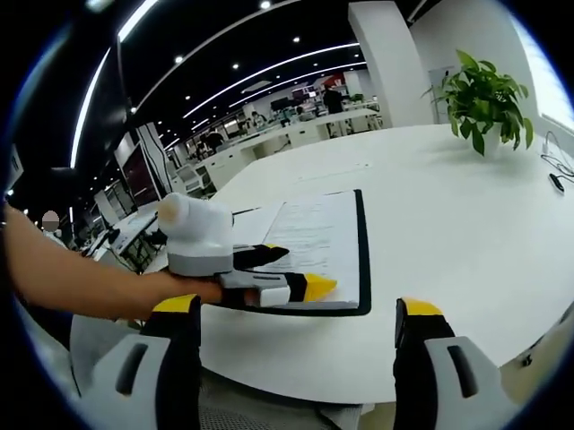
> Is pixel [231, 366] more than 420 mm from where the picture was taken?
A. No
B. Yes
A. No
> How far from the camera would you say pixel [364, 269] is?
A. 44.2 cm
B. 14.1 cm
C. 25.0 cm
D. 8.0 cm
C. 25.0 cm
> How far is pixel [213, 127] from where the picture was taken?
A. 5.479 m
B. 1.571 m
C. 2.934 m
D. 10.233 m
A. 5.479 m
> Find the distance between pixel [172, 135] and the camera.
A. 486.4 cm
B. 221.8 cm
A. 486.4 cm
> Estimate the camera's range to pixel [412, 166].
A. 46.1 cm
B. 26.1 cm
A. 46.1 cm
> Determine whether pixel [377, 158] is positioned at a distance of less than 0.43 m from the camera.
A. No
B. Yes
A. No
